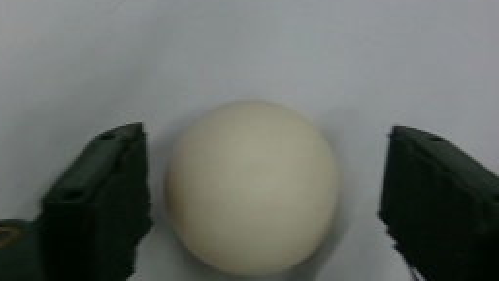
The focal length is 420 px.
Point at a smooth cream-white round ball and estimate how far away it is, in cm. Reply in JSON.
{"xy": [251, 181], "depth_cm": 8.0}
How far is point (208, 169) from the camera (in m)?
0.083
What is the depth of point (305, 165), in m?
0.085
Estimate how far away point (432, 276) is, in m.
0.078
